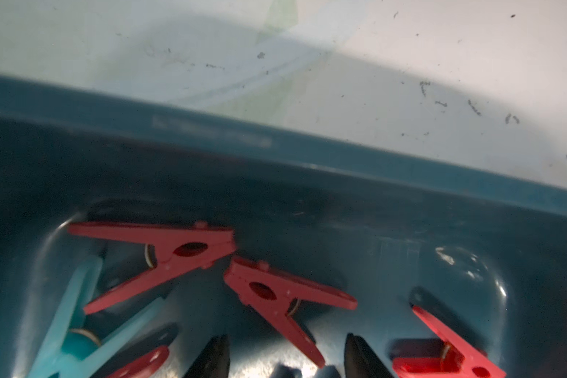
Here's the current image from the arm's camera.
If the red clothespin @ 266,289 were pushed toward the left edge of the photo, would it get horizontally farther from the teal clothespin @ 72,357?
No.
Which way does the teal clothespin @ 72,357 slide in the picture if it's pulled away from the red clothespin @ 266,289, right or left?
Left.
